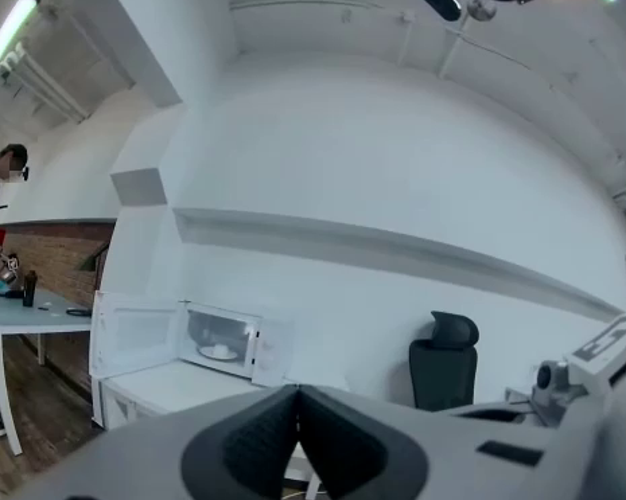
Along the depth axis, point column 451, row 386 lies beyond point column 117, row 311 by 32.3 cm.
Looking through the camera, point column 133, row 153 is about 88.9 cm away.
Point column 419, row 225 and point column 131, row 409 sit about 127.7 cm from each other.
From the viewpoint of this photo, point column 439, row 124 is 110.4 cm away.
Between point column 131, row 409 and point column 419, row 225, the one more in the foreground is point column 131, row 409.
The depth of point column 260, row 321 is 67.9 cm.
